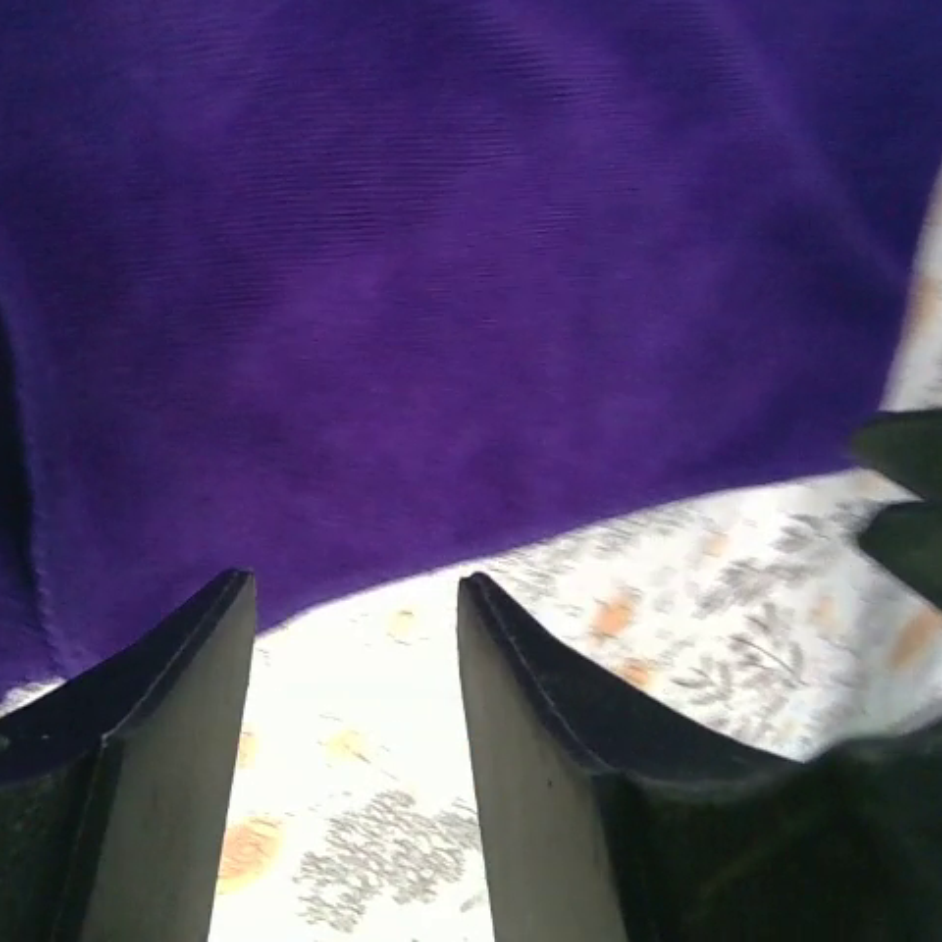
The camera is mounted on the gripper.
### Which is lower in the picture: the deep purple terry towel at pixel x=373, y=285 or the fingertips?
the fingertips

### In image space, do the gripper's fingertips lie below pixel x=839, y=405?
yes

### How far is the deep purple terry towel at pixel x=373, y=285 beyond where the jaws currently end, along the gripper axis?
6.8 centimeters

